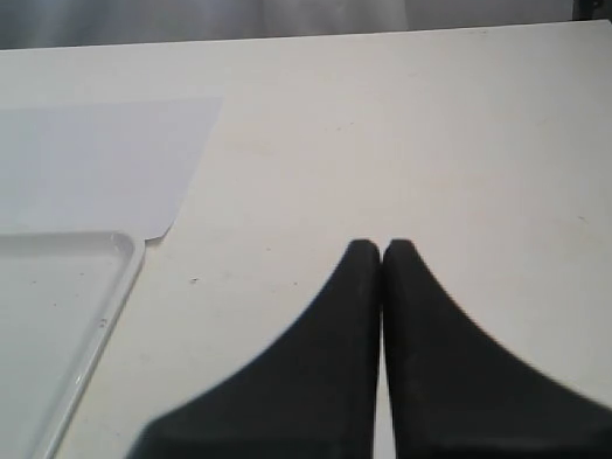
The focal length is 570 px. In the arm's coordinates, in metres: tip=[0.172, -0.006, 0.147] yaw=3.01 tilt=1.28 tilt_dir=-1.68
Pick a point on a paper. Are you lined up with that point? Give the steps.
Paper: pixel (95, 162)
Where the gripper would land if it went straight down: below the picture
Gap right in the picture ≈ -0.237 m
Gap up in the picture ≈ 0.303 m
Picture right, in the arm's axes = (cos(yaw), sin(yaw)) = (cos(3.01), sin(3.01)) = (-0.991, 0.131)
Picture up, in the arm's axes = (-sin(yaw), cos(yaw)) = (-0.131, -0.991)
Move = gap right * picture right + gap up * picture up = -0.237 * (-0.991, 0.131) + 0.303 * (-0.131, -0.991) = (0.195, -0.331) m
New position = tip + move = (0.172, -0.006) + (0.195, -0.331) = (0.367, -0.337) m
Distance to move = sqrt(0.195^2 + (-0.331)^2) = 0.384 m
Lined up (within 0.02 m)? 0.384 >= 0.02, so no
